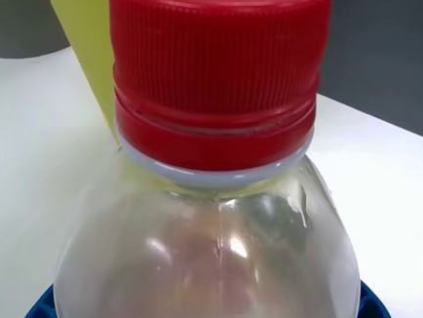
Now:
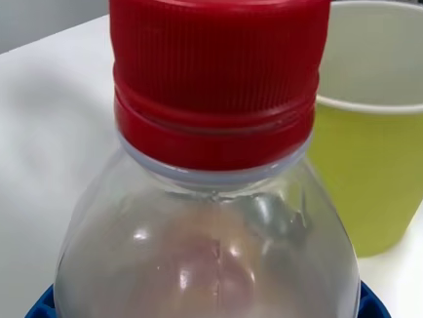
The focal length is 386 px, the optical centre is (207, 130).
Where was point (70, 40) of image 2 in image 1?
out of view
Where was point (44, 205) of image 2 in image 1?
out of view
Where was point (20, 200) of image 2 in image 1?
out of view
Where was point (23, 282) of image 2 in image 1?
out of view
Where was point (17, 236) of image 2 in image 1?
out of view
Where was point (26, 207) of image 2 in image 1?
out of view
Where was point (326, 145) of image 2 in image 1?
out of view
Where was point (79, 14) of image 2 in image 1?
out of view
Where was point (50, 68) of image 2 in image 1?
out of view
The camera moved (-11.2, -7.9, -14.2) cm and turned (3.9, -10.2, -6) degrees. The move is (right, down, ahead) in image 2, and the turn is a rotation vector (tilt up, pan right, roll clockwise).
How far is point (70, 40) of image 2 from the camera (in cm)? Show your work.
Same point in image 1: out of view, so can't triangulate
Depth ≈ 101.1 cm
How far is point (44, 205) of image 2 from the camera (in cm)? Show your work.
Same point in image 1: out of view, so can't triangulate
Depth ≈ 55.6 cm
